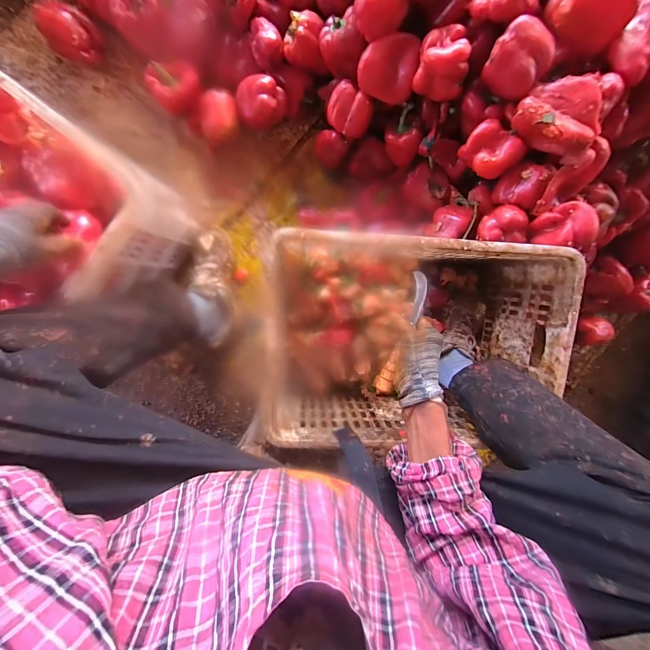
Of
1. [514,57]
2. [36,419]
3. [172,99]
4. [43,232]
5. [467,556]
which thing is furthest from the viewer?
[172,99]

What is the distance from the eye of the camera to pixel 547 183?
46.9 centimetres

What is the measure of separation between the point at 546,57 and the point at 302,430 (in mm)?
670

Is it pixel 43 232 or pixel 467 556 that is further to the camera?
pixel 43 232

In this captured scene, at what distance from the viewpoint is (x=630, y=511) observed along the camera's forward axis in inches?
11.86

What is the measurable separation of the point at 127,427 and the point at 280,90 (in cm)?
61.6

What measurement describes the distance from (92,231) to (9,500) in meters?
0.356

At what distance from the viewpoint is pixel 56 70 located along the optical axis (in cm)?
58.4

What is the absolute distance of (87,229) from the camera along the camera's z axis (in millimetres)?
407

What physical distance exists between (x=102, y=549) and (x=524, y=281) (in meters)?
0.665

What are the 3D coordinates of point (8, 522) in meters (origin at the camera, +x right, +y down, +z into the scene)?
(-0.179, 0.112, 0.168)

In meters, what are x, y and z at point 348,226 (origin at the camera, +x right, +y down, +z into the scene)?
(0.057, -0.236, 0.710)

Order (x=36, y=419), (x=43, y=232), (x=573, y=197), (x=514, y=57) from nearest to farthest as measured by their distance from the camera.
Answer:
(x=36, y=419) < (x=43, y=232) < (x=514, y=57) < (x=573, y=197)

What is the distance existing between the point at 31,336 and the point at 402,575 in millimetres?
430

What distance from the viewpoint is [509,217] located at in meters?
0.493

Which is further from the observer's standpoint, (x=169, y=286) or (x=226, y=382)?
(x=226, y=382)

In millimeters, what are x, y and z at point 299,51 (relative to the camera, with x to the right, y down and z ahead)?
(-46, -490, 533)

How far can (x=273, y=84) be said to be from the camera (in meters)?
0.555

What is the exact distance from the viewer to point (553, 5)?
41.9 centimetres

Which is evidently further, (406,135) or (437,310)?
(437,310)

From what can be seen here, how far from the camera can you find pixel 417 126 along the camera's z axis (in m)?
0.544

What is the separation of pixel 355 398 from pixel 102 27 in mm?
891

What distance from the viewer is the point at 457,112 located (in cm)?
53.8
